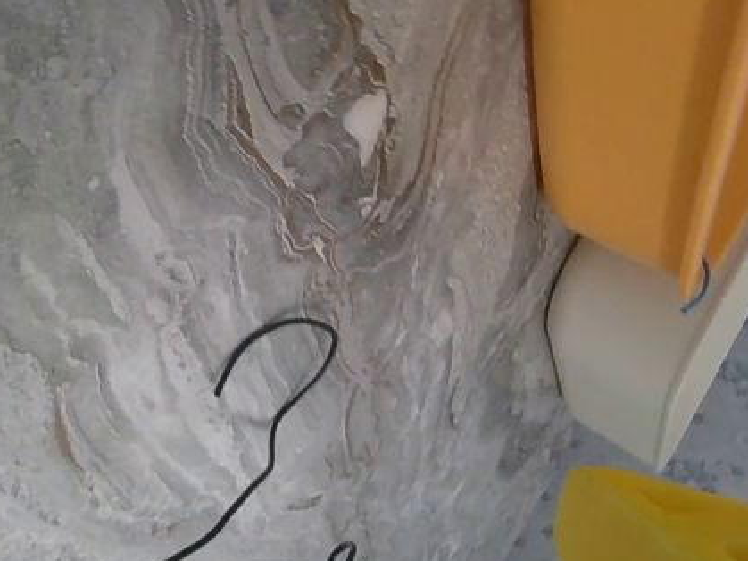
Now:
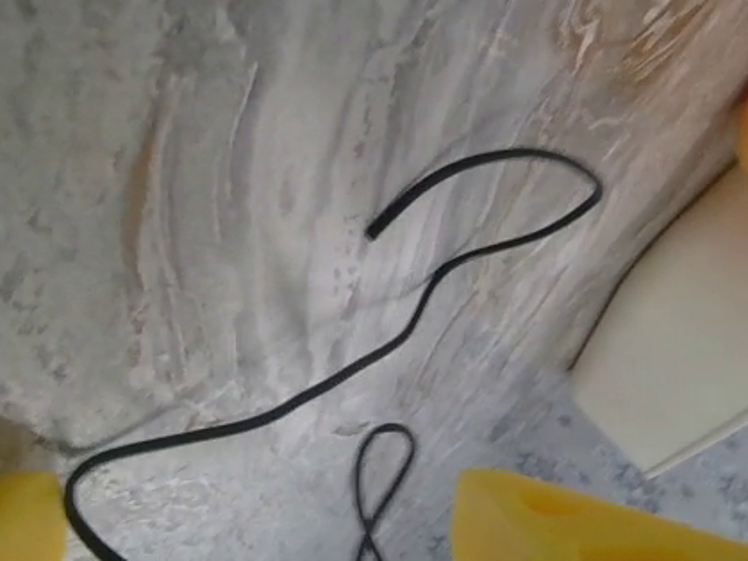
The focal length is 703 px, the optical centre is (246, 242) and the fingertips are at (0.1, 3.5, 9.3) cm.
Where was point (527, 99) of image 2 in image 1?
[294, 289]
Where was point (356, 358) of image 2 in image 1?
[267, 460]
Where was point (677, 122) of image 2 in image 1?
[475, 223]
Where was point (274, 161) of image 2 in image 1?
[129, 392]
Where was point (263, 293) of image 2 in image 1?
[162, 448]
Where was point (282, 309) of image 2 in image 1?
[183, 451]
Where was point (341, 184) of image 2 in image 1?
[181, 383]
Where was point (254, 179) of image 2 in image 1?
[122, 403]
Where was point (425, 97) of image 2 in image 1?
[210, 326]
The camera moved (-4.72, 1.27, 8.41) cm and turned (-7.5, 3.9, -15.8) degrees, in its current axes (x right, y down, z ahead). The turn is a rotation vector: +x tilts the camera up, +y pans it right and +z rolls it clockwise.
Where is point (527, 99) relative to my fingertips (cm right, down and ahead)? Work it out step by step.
In image 1: (294, 289)
Lens distortion: small
Without the rotation = (294, 289) rotated by (7.5, -3.9, 15.8) degrees = (245, 203)
Parallax in x = 245 − 527 = -282 px
Pixels from centre = 245 − 246 = -1 px
Depth = (focal length × move right − pixels from centre × move ahead) / parallax = (703 × (-4.72) − (-1) × 8.41) / (-282) = (-3318.16 − (-8.41)) / (-282) = -3309.75 / (-282) = 11.7 cm
Right of the camera = (x − centre x) × depth / focal length = (527 − 246) × 11.7 / 703 = 4.7 cm
Down from the camera = (y − centre y) × depth / focal length = (99 − 242) × 11.7 / 703 = -2.4 cm
From the fingertips = (right, down, depth) − fingertips = (4.7, -2.4, 11.7) − (0.1, 3.5, 9.3) = (4.6, -5.9, 2.4) cm
Between the fingers? no
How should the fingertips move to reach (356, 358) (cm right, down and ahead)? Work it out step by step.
In image 1: (267, 460)
Lens distortion: small
Without the rotation = (267, 460) rotated by (7.5, -3.9, 15.8) degrees = (174, 355)
Parallax in x = 174 − 356 = -182 px
Pixels from centre = 174 − 246 = -72 px
Depth = (focal length × move right − pixels from centre × move ahead) / parallax = (703 × (-4.72) − (-72) × 8.41) / (-182) = (-3318.16 − (-605.52)) / (-182) = -2712.64 / (-182) = 14.9 cm
Right of the camera = (x − centre x) × depth / focal length = (356 − 246) × 14.9 / 703 = 2.3 cm
Down from the camera = (y − centre y) × depth / focal length = (358 − 242) × 14.9 / 703 = 2.5 cm
From the fingertips = (right, down, depth) − fingertips = (2.3, 2.5, 14.9) − (0.1, 3.5, 9.3) = (2.2, -1.0, 5.6) cm
Between the fingers? no
